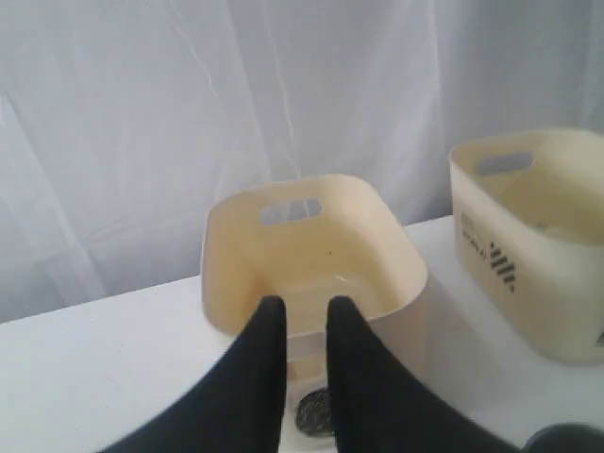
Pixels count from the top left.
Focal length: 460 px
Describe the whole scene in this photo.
Two cream-colored bins with handle cutouts stand on a white surface, one near the middle and one at the right edge. A small dark object lies in front of the middle bin, with another dark rounded shape at the lower right. A pale, slightly wrinkled sheet hangs behind them, and blurry dark gripper fingers show at the bottom.
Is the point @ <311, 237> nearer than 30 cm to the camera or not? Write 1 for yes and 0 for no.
0
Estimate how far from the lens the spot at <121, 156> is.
The camera is 60.1 cm from the spot at <121, 156>.
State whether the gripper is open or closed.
The gripper looks slightly open, with a narrow gap between its dark fingers.
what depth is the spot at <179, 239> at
Its depth is about 67.2 cm.
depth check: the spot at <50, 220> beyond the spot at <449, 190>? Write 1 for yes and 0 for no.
0
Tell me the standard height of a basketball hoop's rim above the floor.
A standard basketball rim is 10 feet, or about 3.05 meters, above the floor.
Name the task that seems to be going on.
Possibly sorting objects into bins
